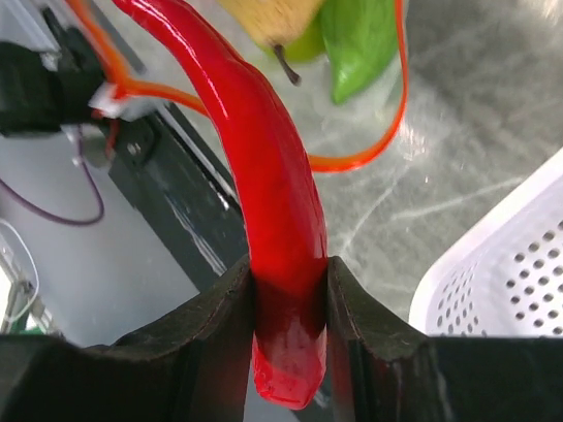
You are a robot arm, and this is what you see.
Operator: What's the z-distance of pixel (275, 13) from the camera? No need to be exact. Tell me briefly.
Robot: 7 in.
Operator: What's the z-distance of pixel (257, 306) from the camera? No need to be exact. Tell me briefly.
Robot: 5 in.
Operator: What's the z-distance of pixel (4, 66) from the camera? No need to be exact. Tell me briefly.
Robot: 15 in.
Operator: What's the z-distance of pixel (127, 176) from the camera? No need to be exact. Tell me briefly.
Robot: 20 in.
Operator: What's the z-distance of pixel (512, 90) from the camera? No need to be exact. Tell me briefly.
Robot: 10 in.
